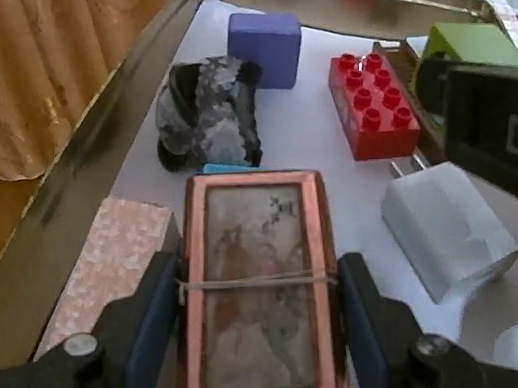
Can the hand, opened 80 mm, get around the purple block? yep
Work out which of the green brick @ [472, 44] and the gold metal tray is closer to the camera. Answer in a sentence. The green brick is nearer.
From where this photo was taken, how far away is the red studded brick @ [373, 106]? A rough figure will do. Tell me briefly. Roughly 205 mm from the viewpoint.
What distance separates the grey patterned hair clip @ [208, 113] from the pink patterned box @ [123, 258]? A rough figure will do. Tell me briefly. Just about 86 mm.
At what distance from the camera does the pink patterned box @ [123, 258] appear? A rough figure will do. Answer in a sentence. It's 122 mm away.
